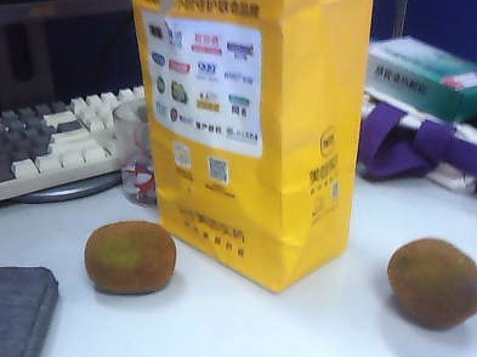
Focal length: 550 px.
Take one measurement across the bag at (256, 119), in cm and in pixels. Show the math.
Physical span ≈ 16.7 cm
Opposite edges: (149, 119), (358, 119)
Span in the image = 358 - 149 = 209 px
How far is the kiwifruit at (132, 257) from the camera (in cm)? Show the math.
Physical span ≈ 6.9 cm
Opposite edges: (84, 257), (175, 257)
Span in the image = 175 - 84 = 91 px
Depth = focal length · physical span / span in the image = 550 · 6.9 / 91 = 41.7 cm
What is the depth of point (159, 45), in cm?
40.8
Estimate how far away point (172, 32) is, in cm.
38.5
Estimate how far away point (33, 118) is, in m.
0.63
